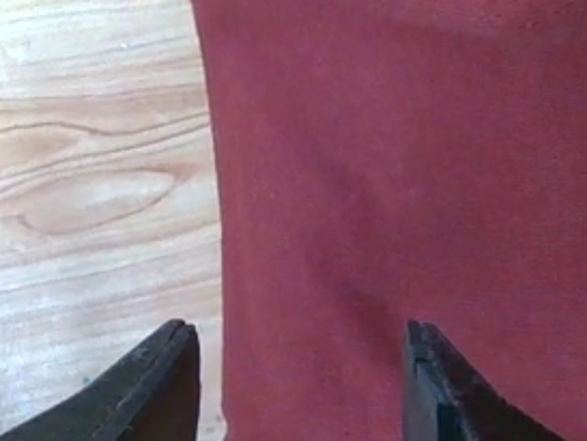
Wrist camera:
Question: Is it the spot at (26,319) or the spot at (282,267) that's farther from the camera?
Answer: the spot at (26,319)

Question: I'd like to know how much farther the spot at (383,392) is than the spot at (491,11) from where the camera is. Use m.
Answer: 0.067 metres

Question: Along the viewing direction, how far away is the spot at (349,143) in m?
Answer: 0.210 metres

Question: Depth difference? the spot at (138,112) vs. the spot at (364,315). Use m.
Answer: 0.058 metres

